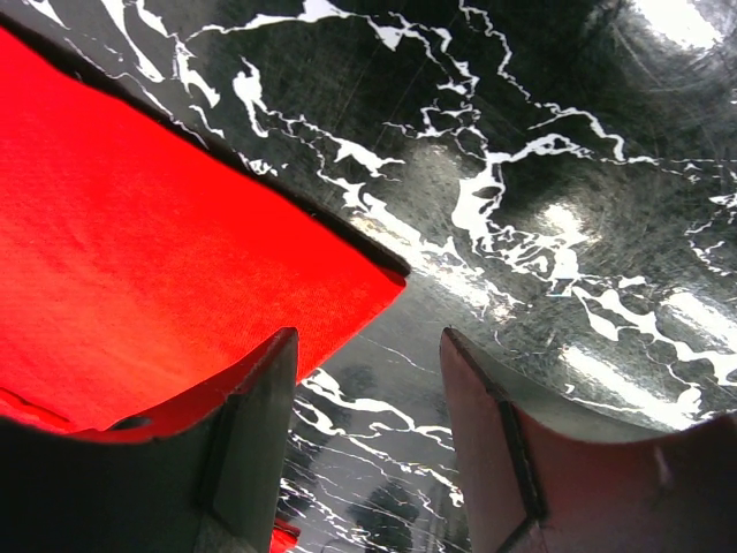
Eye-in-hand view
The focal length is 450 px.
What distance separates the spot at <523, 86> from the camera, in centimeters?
around 11.6 cm
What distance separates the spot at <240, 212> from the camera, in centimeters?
around 17.0 cm
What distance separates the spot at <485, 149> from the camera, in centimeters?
around 13.0 cm
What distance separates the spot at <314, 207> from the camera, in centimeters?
around 16.2 cm
